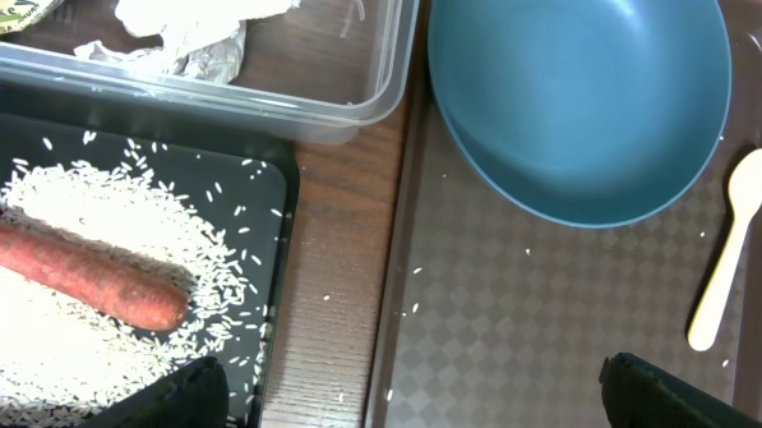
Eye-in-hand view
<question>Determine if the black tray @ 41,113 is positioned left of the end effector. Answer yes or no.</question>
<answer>yes</answer>
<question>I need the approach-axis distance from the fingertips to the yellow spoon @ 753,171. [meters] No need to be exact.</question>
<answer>0.23m</answer>
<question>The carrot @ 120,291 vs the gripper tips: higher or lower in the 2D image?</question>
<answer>higher</answer>
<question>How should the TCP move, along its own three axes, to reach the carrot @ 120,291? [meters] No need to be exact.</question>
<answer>left: 0.15m, down: 0.05m, forward: 0.10m</answer>
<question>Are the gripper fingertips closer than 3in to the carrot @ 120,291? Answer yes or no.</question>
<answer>no</answer>
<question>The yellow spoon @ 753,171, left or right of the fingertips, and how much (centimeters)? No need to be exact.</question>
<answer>right: 26cm</answer>
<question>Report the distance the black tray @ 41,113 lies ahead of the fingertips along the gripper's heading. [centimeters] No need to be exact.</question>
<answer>16cm</answer>
